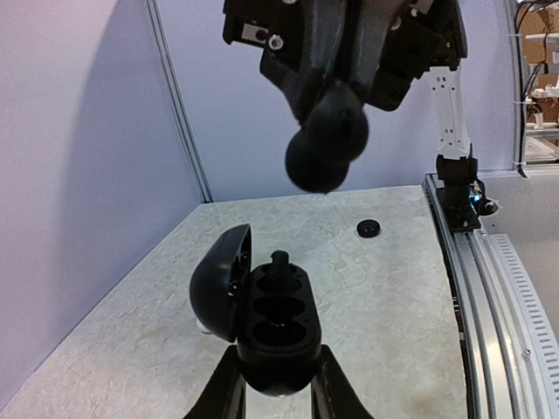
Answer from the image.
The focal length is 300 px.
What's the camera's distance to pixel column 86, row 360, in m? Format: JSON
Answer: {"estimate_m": 0.413}
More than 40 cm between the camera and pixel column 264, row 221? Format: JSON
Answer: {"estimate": true}
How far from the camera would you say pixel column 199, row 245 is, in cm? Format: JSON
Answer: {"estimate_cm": 72.3}
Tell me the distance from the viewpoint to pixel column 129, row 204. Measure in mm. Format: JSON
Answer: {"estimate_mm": 725}
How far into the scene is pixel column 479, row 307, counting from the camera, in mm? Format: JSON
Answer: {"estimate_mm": 343}
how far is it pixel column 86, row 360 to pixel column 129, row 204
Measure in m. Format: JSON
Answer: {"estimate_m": 0.424}
